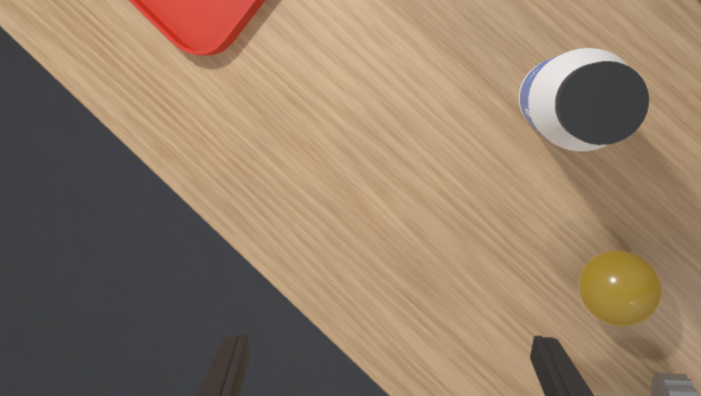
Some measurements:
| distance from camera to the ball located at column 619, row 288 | 286 millimeters |
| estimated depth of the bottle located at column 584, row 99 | 190 millimeters |
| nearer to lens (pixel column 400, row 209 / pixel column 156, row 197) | Pixel column 400, row 209 |
